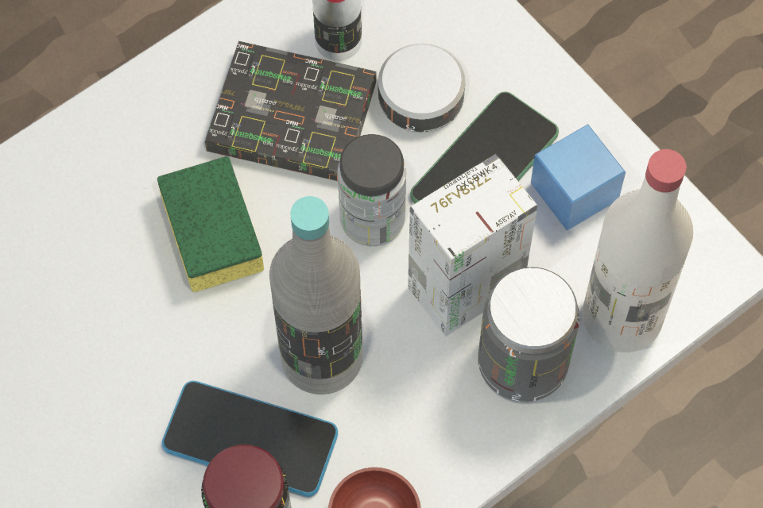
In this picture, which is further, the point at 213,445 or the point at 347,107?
the point at 347,107

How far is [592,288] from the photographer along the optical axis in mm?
1653

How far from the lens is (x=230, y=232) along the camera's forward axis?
1.724 meters

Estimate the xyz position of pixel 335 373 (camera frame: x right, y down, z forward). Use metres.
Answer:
(-0.041, 0.107, 1.656)

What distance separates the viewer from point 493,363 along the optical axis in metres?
1.639

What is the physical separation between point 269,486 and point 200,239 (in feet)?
0.947

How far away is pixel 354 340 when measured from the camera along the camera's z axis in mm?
1626

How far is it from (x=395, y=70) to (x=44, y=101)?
0.888 meters

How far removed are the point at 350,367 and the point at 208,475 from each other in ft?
0.630

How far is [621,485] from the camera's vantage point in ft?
7.593

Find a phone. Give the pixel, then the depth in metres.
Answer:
(250, 422), 1.677 metres

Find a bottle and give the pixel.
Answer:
[639, 259]

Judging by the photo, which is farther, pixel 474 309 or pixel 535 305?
pixel 474 309

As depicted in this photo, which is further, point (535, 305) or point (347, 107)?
point (347, 107)

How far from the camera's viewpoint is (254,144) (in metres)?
1.782

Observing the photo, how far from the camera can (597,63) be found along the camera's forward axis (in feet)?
8.439

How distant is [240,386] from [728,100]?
1.094 metres

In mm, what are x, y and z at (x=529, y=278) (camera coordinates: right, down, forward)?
(129, 21, 1605)

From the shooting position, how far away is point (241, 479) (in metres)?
1.536
